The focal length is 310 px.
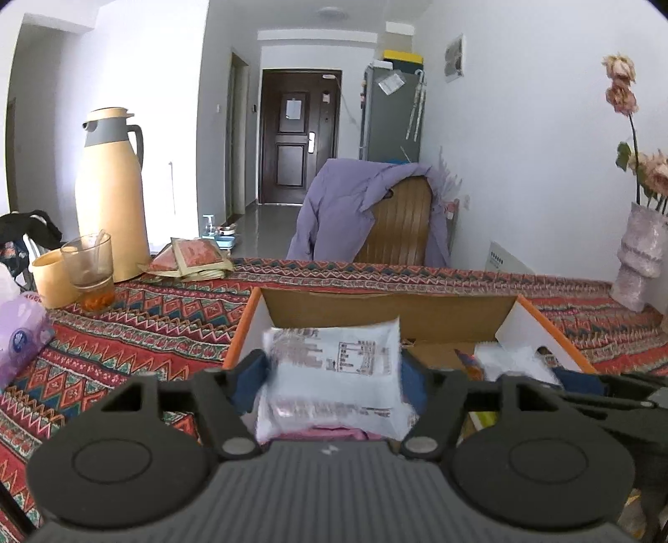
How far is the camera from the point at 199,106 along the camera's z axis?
220.9 centimetres

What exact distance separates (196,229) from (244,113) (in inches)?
75.00

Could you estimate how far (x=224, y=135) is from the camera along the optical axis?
2959mm

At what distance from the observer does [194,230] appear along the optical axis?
2576 mm

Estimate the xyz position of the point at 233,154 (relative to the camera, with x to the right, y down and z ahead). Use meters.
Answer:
(-1.219, -1.557, 3.551)

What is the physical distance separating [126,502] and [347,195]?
1.126 meters

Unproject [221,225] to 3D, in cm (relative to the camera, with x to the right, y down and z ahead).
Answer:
(-118.2, -57.3, 317.9)

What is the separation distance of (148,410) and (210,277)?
460 mm

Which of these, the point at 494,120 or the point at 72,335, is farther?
the point at 494,120

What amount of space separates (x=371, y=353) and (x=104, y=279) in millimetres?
415

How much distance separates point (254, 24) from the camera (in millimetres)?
3006

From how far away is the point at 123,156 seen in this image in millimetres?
420

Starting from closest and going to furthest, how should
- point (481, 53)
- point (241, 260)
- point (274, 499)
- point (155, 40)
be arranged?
point (274, 499), point (241, 260), point (481, 53), point (155, 40)

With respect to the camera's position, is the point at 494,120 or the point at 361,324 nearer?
the point at 361,324

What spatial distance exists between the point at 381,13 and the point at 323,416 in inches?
158.18

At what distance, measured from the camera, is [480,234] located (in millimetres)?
1604

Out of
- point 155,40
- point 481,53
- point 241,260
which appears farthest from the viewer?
point 155,40

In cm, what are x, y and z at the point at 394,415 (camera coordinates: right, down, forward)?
(2.7, 5.9, 12.5)

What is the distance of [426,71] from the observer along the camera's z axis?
2360 mm

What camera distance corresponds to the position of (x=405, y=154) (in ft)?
9.149

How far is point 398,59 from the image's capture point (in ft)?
8.134

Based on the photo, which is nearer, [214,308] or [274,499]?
[274,499]

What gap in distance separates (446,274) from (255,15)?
13.328 feet
